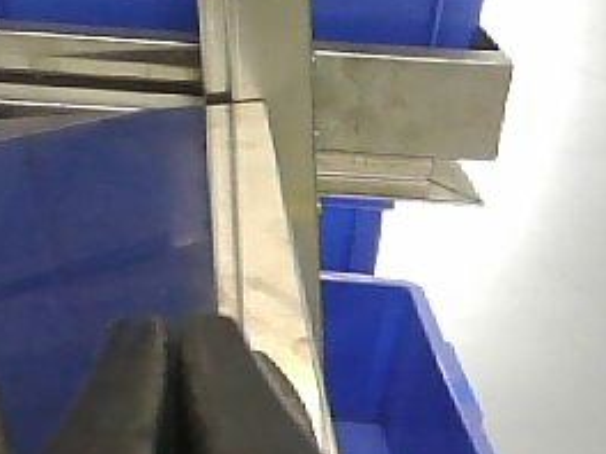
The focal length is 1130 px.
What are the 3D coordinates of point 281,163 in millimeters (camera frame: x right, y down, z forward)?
(-13, -37, 679)

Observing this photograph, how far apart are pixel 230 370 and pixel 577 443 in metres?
1.64

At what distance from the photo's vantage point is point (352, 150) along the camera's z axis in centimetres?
73.8

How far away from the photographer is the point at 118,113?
66.7 centimetres

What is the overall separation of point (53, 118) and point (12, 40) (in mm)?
66

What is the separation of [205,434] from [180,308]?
36.9cm

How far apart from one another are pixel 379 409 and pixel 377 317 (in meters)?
0.12

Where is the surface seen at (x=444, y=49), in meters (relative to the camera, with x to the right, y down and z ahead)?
(0.091, -0.115, 0.741)

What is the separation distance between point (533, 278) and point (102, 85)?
1.48 meters

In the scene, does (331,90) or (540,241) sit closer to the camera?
(331,90)

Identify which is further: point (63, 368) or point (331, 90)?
point (331, 90)

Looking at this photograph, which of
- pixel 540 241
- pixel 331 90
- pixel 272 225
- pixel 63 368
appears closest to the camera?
pixel 63 368

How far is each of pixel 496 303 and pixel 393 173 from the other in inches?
49.81

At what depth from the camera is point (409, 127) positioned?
0.74 metres

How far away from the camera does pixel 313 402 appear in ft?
1.31

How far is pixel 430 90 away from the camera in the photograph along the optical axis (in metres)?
0.73

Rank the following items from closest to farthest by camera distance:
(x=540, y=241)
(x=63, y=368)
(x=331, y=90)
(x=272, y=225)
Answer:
1. (x=63, y=368)
2. (x=272, y=225)
3. (x=331, y=90)
4. (x=540, y=241)

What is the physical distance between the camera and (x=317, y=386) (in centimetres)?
41.3

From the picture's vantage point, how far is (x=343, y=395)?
54.22 inches

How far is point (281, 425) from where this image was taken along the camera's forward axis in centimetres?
9.6

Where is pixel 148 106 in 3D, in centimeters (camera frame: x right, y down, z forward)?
(-9.3, -7.3, 68.0)

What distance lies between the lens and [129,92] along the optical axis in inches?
26.78

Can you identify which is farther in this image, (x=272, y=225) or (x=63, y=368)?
(x=272, y=225)
